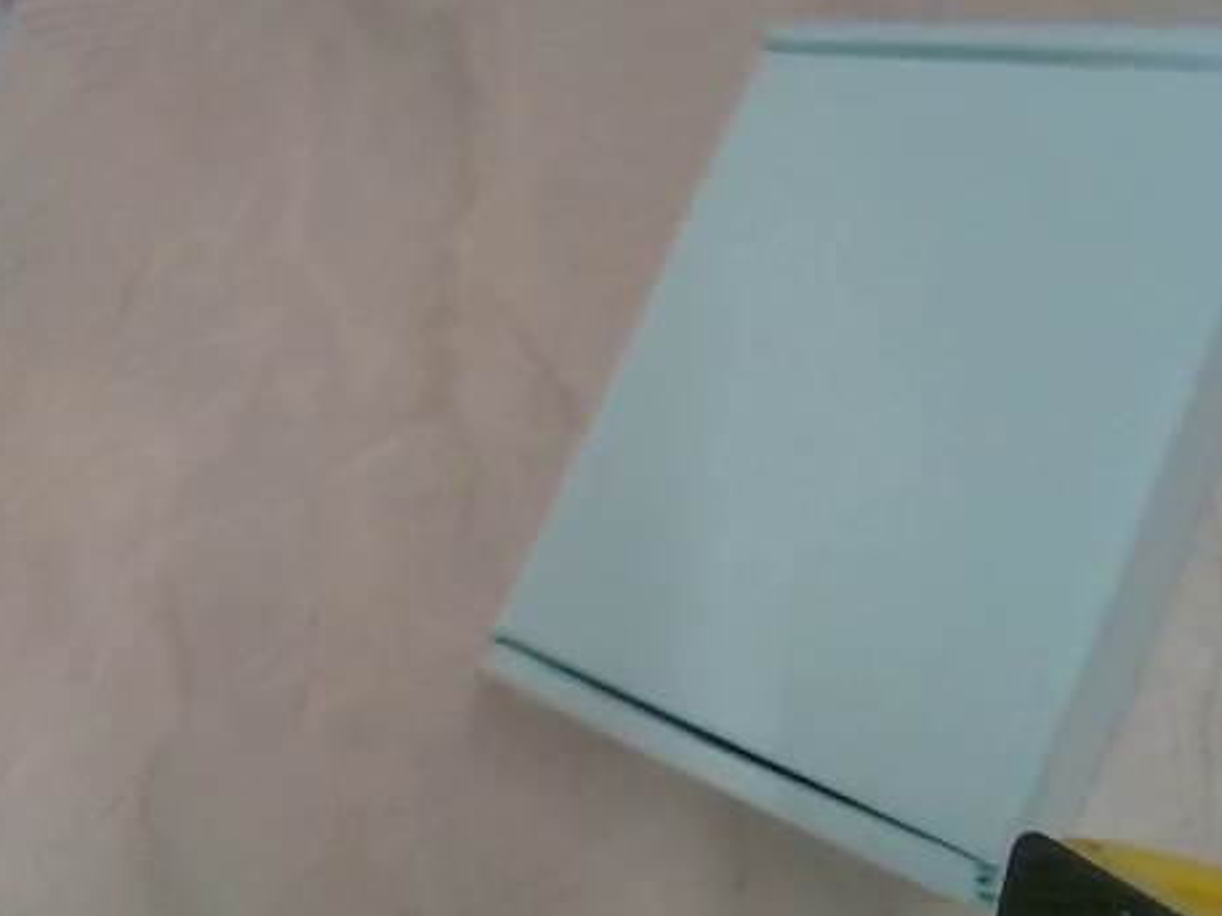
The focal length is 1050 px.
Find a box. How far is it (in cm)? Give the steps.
Position in the image: (858, 557)
Endpoints: (748, 803), (1107, 30)
Span in pixels = √((1107 − 748)² + (803 − 30)²) = 852 px
True span ≈ 15.3 cm
Depth = focal length × true span / span in pixels = 1050 × 15.3 / 852 = 18.9 cm
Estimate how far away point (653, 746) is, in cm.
18.8
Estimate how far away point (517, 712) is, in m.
0.253
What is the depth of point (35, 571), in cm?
37.4
